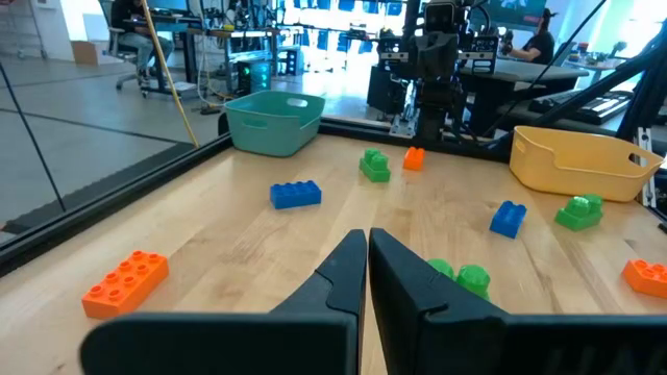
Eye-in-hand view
**If a tool sweeps the orange two-by-four block seen at x=117, y=296 rightward in the camera image, does the orange two-by-four block seen at x=117, y=296 get closer to the blue block seen at x=297, y=194?**
yes

**Suppose someone insists the orange two-by-four block seen at x=117, y=296 is not closer to the camera than the blue block seen at x=297, y=194. Are they right or wrong?**
wrong

**From the camera's view, which of the two is not the leftmost: the orange two-by-four block seen at x=117, y=296 or the blue block seen at x=297, y=194?**
the blue block

**If someone viewed this photo upside down, would the blue block seen at x=297, y=194 look higher than the orange two-by-four block seen at x=117, y=296 to them?**
no

